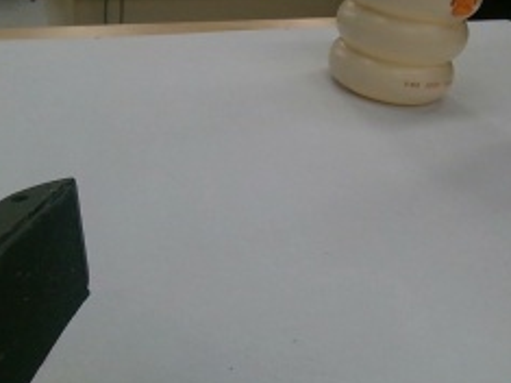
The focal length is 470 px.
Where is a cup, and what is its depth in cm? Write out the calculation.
Pixel: (405, 27)
Opposite edges: (338, 14), (465, 42)
Apparent span = sqrt((465 - 338)^2 + (42 - 14)^2) = 130 px
True span: about 9.7 cm
Depth = focal length * true span / apparent span = 470 * 9.7 / 130 = 35.1 cm
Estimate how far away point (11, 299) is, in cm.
6.9
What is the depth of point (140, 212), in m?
0.224
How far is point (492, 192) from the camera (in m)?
0.280
